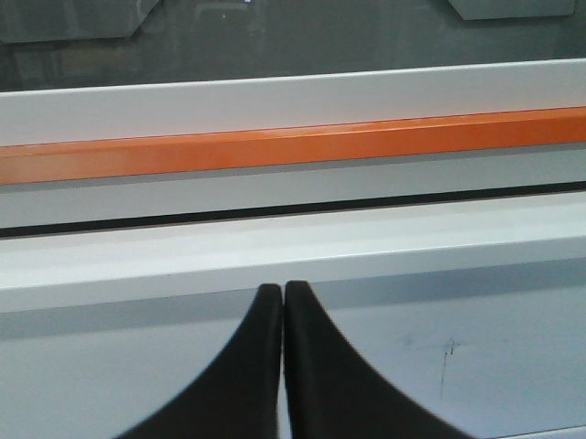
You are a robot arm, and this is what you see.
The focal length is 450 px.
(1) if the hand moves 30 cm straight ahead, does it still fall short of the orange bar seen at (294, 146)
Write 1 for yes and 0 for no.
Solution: 0
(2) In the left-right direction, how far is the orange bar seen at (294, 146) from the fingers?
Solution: It's 0.011 m to the right.
